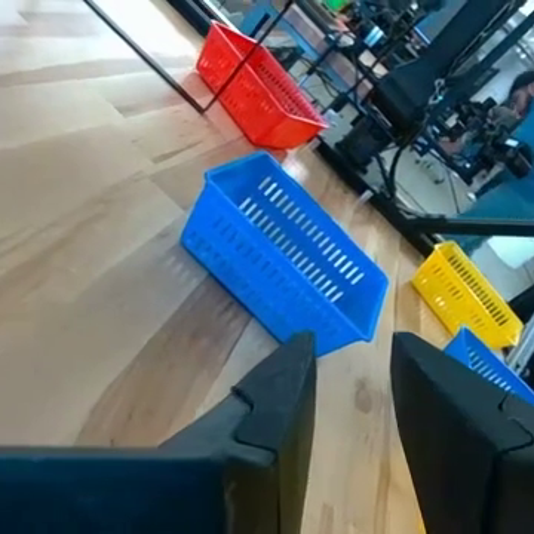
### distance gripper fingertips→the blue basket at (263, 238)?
8 inches.

